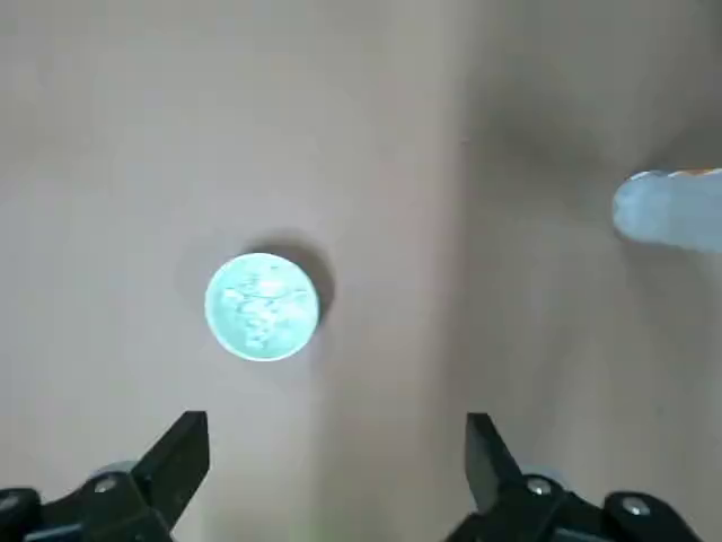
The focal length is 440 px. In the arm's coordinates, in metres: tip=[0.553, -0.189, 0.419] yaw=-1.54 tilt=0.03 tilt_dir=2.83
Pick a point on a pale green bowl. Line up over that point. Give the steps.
Pale green bowl: pixel (262, 299)
Where the gripper would land: (365, 265)
Error right in the image: about -0.132 m
Error up in the image: about -0.042 m
Image right, in the arm's axes = (cos(yaw), sin(yaw)) = (cos(-1.54), sin(-1.54)) = (0.031, -1.000)
Image up, in the arm's axes = (-sin(yaw), cos(yaw)) = (1.000, 0.031)
Move = error right * image right + error up * image up = -0.132 * (0.031, -1.000) + (-0.042) * (1.000, 0.031) = (-0.046, 0.131) m
Target = tip + move = (0.553, -0.189) + (-0.046, 0.131) = (0.507, -0.058) m
Length of the move = sqrt((-0.046)^2 + 0.131^2) = 0.139 m
Lined up before moving (within 0.02 m)? 0.139 >= 0.02, so no
